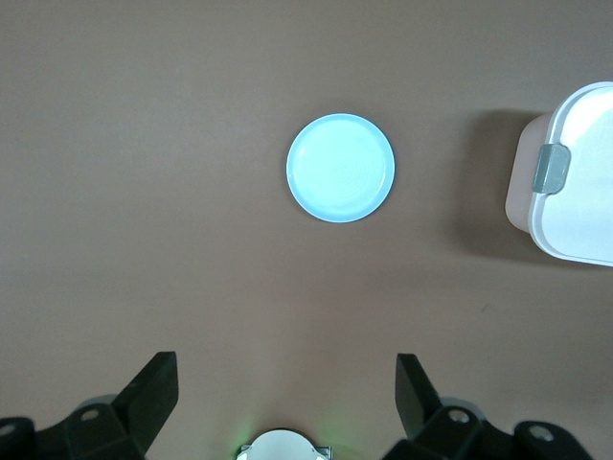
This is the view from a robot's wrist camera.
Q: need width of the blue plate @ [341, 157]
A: roughly 18.5 cm
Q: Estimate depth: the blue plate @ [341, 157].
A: roughly 64.8 cm
